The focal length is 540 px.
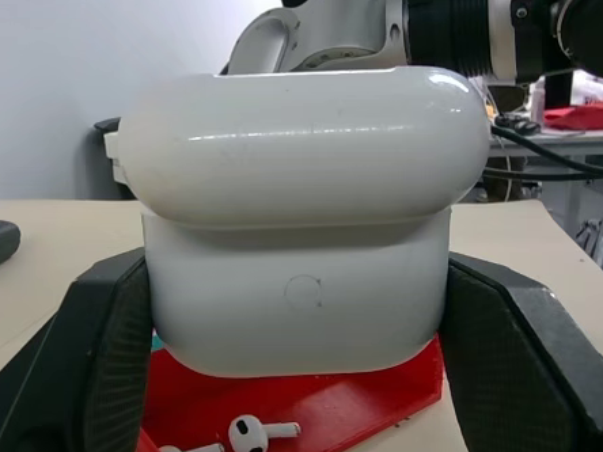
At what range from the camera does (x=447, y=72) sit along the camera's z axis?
82mm

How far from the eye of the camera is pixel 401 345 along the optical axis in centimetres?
8.7

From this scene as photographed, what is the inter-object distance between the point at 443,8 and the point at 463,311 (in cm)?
20.4

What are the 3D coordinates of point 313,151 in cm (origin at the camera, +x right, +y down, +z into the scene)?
(0.1, -1.0, 7.3)

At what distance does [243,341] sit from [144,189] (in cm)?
2.9

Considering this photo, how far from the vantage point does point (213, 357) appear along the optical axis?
8.7cm

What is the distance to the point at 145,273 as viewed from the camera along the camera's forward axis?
8.7cm

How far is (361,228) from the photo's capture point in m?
0.08

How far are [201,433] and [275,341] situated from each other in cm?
20.3

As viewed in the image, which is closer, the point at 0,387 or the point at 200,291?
the point at 0,387

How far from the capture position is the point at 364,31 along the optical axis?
260 mm

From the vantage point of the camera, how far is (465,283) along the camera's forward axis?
0.09m

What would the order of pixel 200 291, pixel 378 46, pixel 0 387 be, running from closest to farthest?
1. pixel 0 387
2. pixel 200 291
3. pixel 378 46

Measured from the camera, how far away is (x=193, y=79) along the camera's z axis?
0.08m

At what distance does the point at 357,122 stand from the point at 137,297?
0.04 m

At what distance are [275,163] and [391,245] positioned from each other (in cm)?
2.3

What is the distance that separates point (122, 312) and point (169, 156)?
23 millimetres

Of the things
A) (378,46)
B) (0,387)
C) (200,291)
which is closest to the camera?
(0,387)

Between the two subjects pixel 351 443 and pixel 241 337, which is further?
pixel 351 443

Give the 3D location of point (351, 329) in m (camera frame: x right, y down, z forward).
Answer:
(0.008, 0.016, 0.085)

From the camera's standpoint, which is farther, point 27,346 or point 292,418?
point 292,418

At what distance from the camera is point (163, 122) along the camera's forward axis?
0.07 m

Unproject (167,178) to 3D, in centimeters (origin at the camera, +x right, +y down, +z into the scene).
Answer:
(-1.8, -0.7, 7.3)
